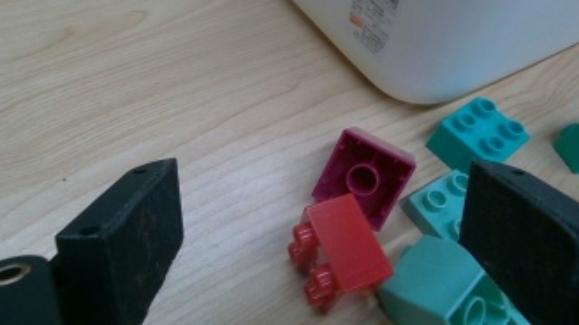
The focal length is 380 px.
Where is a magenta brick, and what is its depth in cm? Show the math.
Pixel: (368, 169)
Endpoints: (330, 159), (399, 195)
Apparent size = √((399 - 330)² + (195 - 159)²) = 78 px
Physical size ≈ 3.1 cm
Distance from the camera = focal length · physical size / apparent size = 380 · 3.1 / 78 = 15.1 cm
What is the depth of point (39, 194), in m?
0.157
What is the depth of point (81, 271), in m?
0.063
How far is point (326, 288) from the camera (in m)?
0.122
